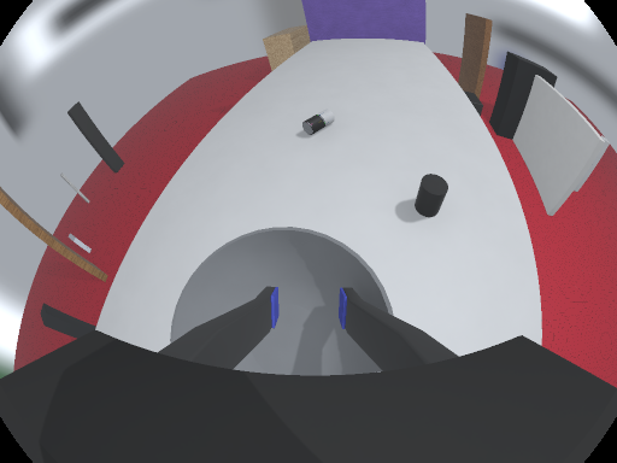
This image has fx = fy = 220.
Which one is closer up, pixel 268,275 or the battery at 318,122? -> pixel 268,275
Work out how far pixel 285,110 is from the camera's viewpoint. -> 41.3 cm
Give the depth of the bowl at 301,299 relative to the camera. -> 19.8 cm
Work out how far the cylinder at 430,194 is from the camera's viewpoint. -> 19.7 cm
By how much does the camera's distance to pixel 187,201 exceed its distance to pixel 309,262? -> 12.2 cm
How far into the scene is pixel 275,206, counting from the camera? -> 27.1 cm
